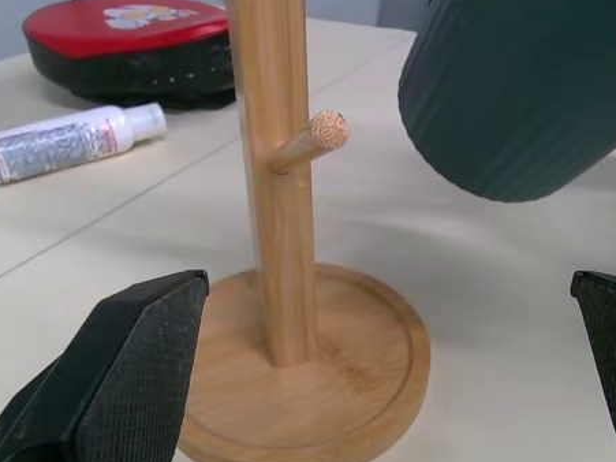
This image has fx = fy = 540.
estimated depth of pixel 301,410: 21.5cm
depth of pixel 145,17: 53.9cm
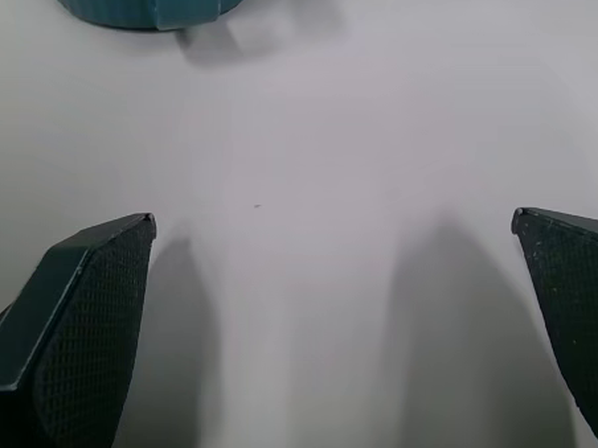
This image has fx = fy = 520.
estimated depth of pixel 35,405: 5.7cm
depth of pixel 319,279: 11.1cm
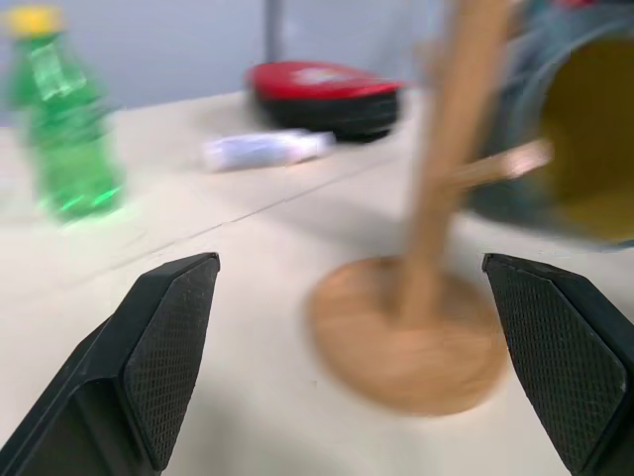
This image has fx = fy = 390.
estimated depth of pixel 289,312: 26.1cm
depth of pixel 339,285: 27.3cm
